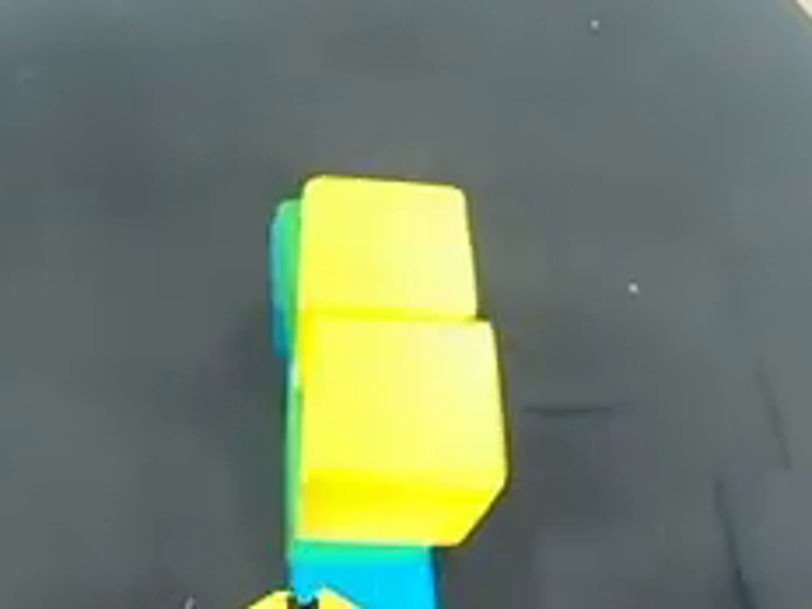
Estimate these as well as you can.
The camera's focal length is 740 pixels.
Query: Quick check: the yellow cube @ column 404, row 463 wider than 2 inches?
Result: No.
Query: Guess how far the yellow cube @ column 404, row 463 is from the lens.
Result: 10.8 centimeters.
